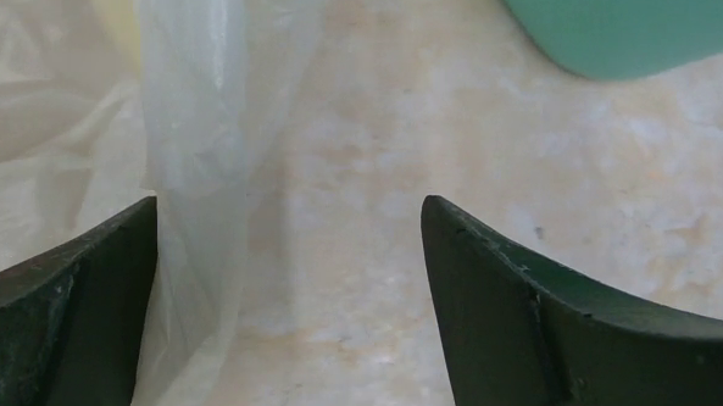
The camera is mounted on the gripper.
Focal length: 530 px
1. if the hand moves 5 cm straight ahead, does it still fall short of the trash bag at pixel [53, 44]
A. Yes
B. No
A
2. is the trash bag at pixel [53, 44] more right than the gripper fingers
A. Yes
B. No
B
